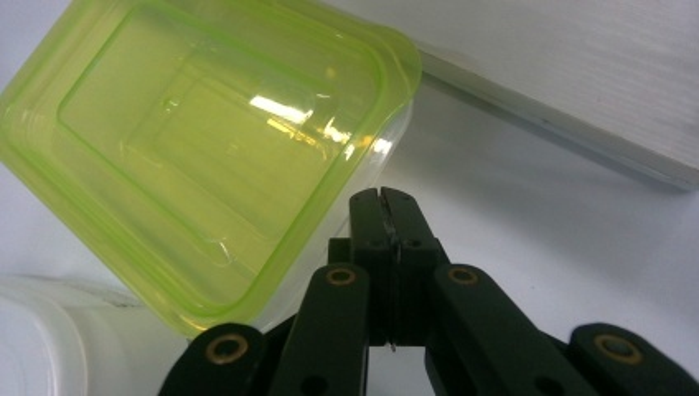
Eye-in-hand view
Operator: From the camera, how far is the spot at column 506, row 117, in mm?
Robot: Depth: 143 mm.
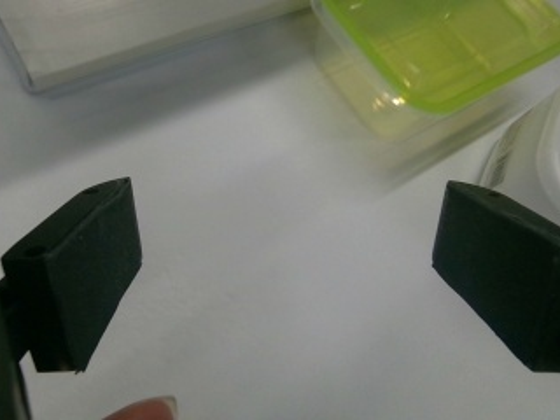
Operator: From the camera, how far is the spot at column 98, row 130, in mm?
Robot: Depth: 200 mm.
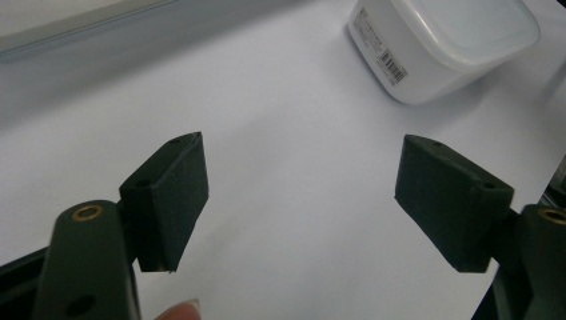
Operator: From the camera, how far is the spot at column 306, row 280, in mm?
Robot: Depth: 169 mm.
